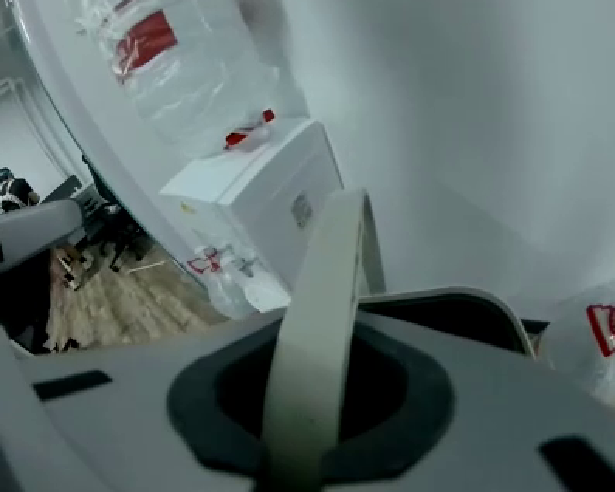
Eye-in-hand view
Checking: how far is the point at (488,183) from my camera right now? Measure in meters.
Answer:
Roughly 0.347 meters from the viewpoint.
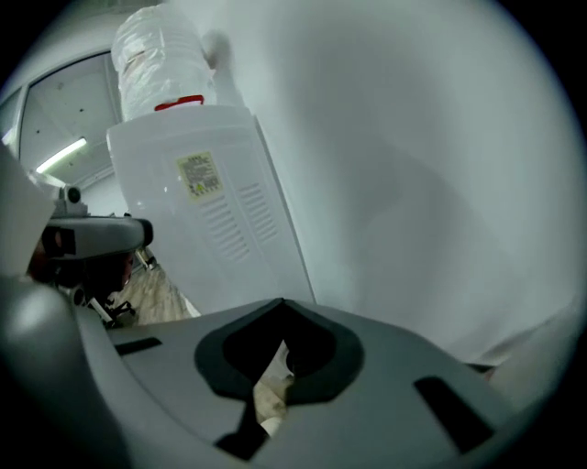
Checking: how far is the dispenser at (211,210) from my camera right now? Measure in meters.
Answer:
Roughly 0.215 meters from the viewpoint.
